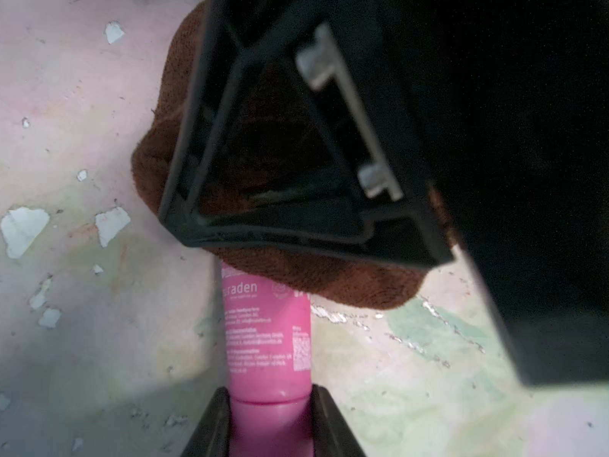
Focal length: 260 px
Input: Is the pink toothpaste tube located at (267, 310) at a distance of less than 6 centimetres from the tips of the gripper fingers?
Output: Yes
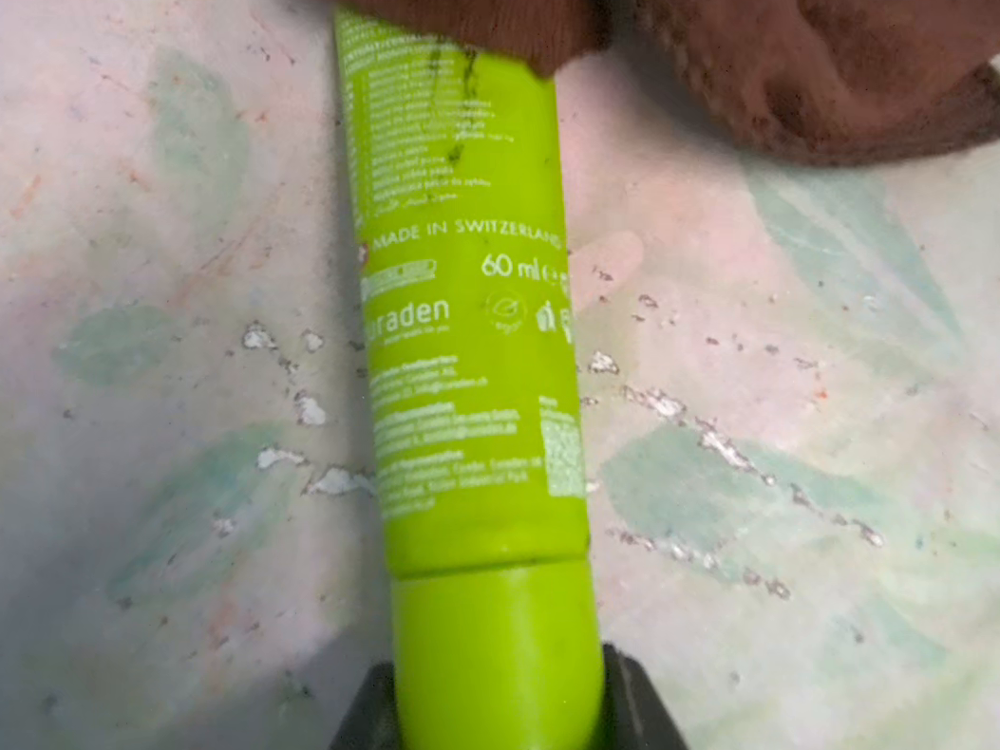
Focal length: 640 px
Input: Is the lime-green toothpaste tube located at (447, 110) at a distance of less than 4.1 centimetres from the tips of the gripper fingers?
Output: No
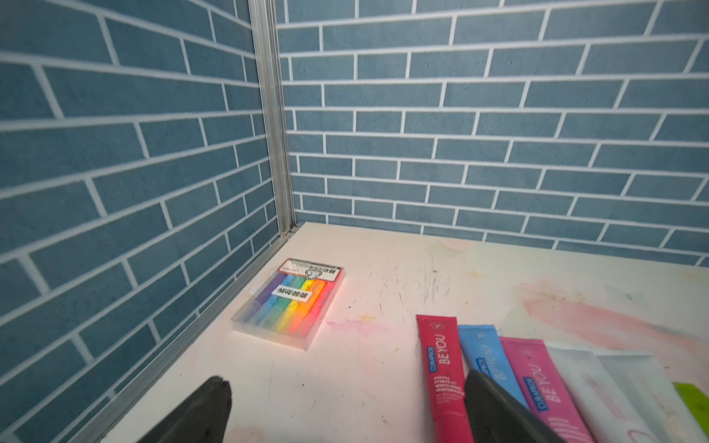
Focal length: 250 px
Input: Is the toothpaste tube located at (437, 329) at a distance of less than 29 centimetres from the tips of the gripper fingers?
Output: Yes
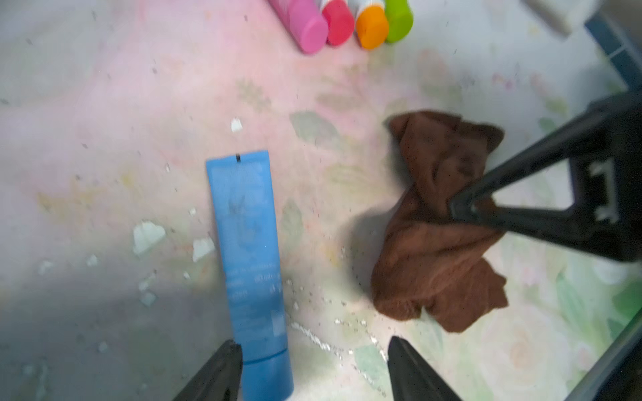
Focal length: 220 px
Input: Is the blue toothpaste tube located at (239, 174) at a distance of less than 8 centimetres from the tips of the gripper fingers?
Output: No
